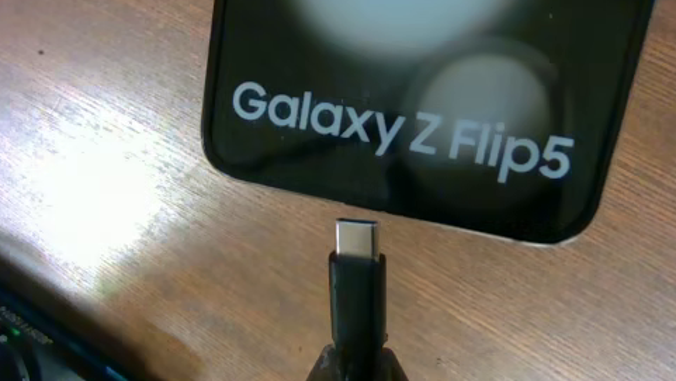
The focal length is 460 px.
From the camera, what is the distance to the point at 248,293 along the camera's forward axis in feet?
0.890

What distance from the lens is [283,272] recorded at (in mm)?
262

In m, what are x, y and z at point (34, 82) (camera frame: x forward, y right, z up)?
(0.307, -0.196, 0.070)

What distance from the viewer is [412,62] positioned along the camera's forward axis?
0.076m

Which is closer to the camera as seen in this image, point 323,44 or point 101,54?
point 323,44

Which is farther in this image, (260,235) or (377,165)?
(260,235)

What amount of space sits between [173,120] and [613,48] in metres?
0.251

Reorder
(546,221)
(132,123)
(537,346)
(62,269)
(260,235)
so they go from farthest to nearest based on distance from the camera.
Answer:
1. (62,269)
2. (132,123)
3. (260,235)
4. (537,346)
5. (546,221)

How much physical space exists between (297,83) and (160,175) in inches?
8.88

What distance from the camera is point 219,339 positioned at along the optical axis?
28.2 cm

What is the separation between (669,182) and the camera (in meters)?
0.192

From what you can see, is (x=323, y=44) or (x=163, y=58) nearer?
(x=323, y=44)

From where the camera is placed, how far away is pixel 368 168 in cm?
7.9

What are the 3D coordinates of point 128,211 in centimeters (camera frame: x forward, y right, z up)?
(29.4, -13.1, -1.3)

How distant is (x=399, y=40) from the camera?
7.6 centimetres

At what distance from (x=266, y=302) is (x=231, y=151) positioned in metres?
0.198

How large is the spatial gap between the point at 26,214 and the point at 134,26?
0.507 ft

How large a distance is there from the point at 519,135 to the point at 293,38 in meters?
0.041

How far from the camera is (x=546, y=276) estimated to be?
8.43 inches

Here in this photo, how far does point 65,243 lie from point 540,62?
12.99 inches

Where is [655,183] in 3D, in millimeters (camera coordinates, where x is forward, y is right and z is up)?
(194, 142, 3)

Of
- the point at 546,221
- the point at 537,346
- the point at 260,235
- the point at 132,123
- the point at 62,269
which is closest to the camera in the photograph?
the point at 546,221

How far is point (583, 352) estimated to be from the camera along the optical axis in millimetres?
212
